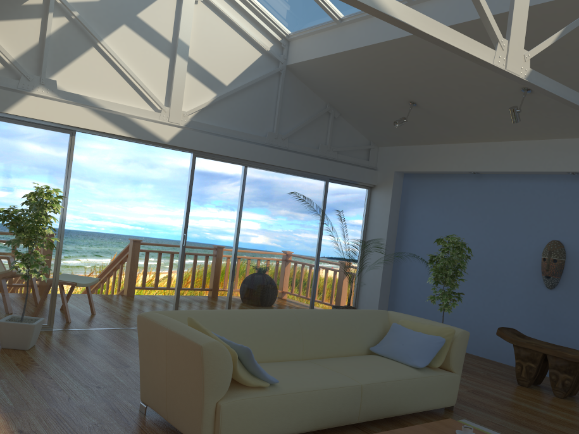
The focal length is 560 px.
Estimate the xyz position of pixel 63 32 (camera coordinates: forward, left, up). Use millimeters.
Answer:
(5385, 2164, 1766)

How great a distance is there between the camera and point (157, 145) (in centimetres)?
598

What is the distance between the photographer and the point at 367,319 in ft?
15.4

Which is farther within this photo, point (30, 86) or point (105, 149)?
point (105, 149)

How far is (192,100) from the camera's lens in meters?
6.26

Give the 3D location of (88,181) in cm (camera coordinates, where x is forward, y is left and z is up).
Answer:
(1202, 432, 75)

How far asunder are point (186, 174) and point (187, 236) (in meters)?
6.74

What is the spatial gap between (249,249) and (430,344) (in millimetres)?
3060

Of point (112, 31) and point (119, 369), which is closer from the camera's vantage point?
point (119, 369)

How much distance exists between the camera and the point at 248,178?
676 cm

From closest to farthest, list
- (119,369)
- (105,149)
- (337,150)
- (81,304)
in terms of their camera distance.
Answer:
1. (119,369)
2. (81,304)
3. (337,150)
4. (105,149)

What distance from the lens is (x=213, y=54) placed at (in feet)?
21.0

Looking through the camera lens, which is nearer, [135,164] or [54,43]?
[54,43]

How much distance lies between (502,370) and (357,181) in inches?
121

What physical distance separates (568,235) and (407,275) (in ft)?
7.34

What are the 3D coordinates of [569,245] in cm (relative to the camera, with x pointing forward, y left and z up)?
(602, -300, -30)

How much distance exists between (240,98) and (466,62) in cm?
259

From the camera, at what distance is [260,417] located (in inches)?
124

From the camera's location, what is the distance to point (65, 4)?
5324 mm

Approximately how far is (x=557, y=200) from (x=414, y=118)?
1.88m

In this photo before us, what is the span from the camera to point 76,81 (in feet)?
18.0

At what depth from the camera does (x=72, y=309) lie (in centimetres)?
659

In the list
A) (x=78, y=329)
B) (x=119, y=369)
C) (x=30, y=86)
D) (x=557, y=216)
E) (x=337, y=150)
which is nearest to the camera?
(x=119, y=369)
